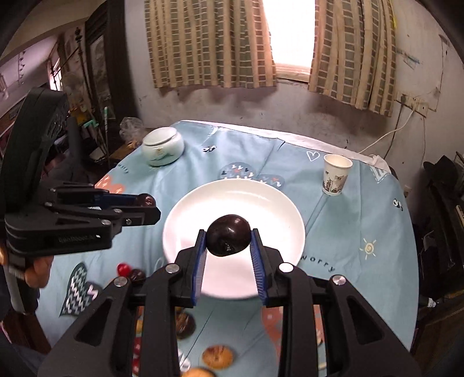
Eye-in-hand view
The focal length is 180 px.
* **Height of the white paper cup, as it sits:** 8 cm
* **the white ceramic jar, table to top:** 8 cm
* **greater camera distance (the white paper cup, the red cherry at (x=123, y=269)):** the white paper cup
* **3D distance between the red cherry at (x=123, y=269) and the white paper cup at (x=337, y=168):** 47 cm
